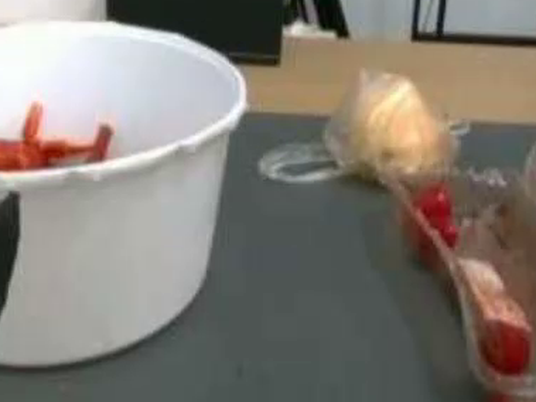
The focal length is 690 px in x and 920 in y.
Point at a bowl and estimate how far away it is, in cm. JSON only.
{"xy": [45, 179], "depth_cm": 30.7}
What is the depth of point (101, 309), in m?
0.353
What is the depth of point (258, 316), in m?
0.407
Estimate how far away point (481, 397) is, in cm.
36.0
